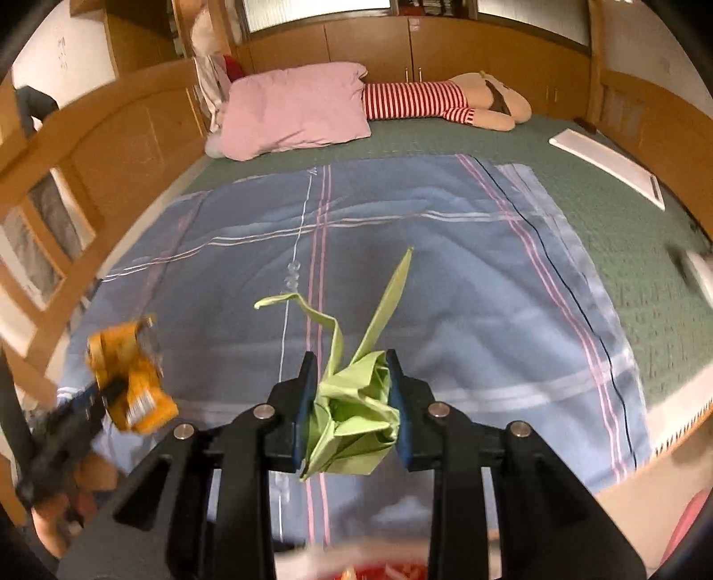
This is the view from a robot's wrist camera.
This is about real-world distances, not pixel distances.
**Question:** What distance is there between the spot at pixel (x=344, y=200) and the spot at pixel (x=436, y=250)?
**Answer:** 216 mm.

**Question:** What distance is there between the spot at pixel (x=245, y=228) and the spot at pixel (x=192, y=497)?
**Answer:** 498 mm.

**Question:** What distance is there between the spot at pixel (x=245, y=361) and the spot at pixel (x=526, y=325)?
**Answer:** 333 mm.

**Question:** Depth-wise, how much farther is the spot at pixel (x=245, y=228) than the spot at pixel (x=192, y=497)?
**Answer:** 440 mm.

